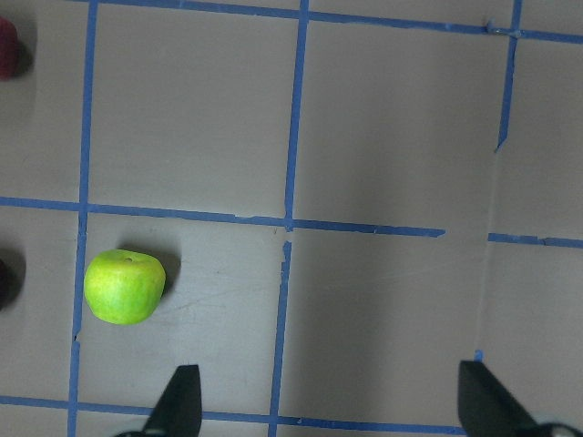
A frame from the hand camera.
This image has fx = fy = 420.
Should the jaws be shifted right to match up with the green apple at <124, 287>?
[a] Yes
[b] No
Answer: [b]
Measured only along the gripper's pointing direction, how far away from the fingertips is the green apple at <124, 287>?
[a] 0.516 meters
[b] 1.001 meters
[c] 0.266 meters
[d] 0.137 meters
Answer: [c]
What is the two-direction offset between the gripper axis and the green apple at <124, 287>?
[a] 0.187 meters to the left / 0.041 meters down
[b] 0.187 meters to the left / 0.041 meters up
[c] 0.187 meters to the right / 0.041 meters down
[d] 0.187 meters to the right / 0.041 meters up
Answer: [a]
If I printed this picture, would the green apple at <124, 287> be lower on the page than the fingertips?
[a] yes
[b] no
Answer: [b]
